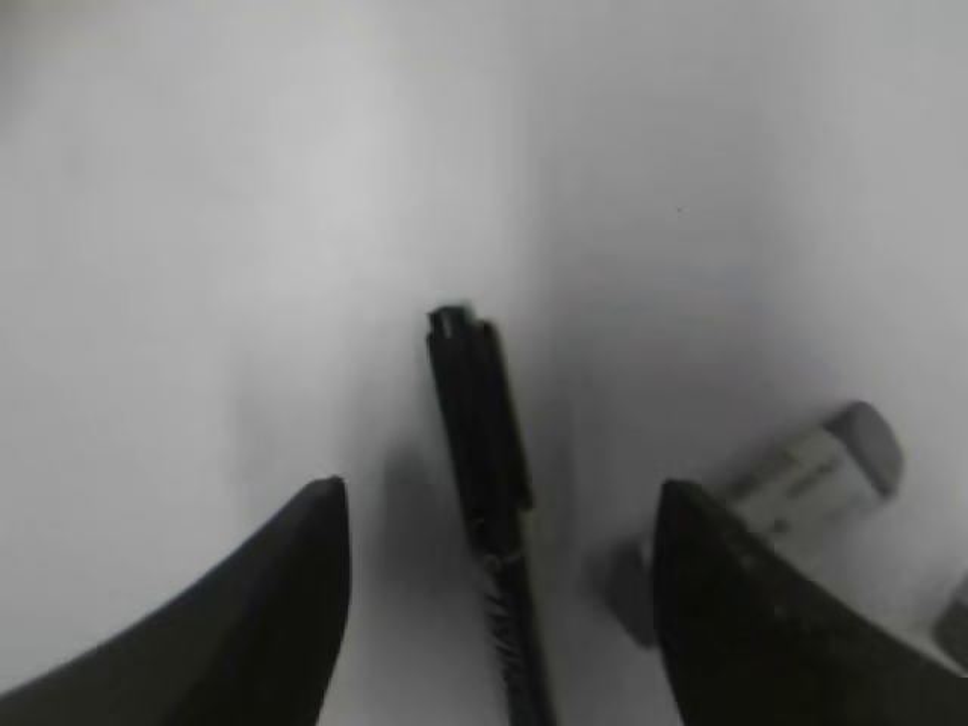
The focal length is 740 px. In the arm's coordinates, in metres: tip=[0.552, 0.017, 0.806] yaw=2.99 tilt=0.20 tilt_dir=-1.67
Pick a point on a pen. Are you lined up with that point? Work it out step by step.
Pen: at (489, 498)
Spot straight below the gripper: (499, 487)
Error right in the picture ≈ -0.003 m
Error up in the picture ≈ -0.002 m
Picture right, in the arm's axes = (cos(yaw), sin(yaw)) = (cos(2.99), sin(2.99)) = (-0.989, 0.151)
Picture up, in the arm's axes = (-sin(yaw), cos(yaw)) = (-0.151, -0.989)
Move = error right × picture right + error up × picture up = -0.003 × (-0.989, 0.151) + (-0.002) × (-0.151, -0.989) = (0.003, 0.002) m
Goal = tip + move = (0.552, 0.017) + (0.003, 0.002) = (0.555, 0.019) m
Length of the move = √(0.003² + 0.002²) = 0.004 m
Lined up (within 0.02 m)? 0.004 < 0.02, so yes
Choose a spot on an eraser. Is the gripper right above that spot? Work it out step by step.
Eraser: at (811, 472)
Spot straight below the gripper: (499, 487)
Error right in the picture ≈ 0.062 m
Error up in the picture ≈ 0.003 m
Picture right, in the arm's axes = (cos(yaw), sin(yaw)) = (cos(2.99), sin(2.99)) = (-0.989, 0.151)
Picture up, in the arm's axes = (-sin(yaw), cos(yaw)) = (-0.151, -0.989)
Move = error right × picture right + error up × picture up = 0.062 × (-0.989, 0.151) + 0.003 × (-0.151, -0.989) = (-0.062, 0.006) m
Goal = tip + move = (0.552, 0.017) + (-0.062, 0.006) = (0.490, 0.023) m
Length of the move = √((-0.062)² + 0.006²) = 0.062 m
Lined up (within 0.02 m)? 0.062 ≥ 0.02, so no
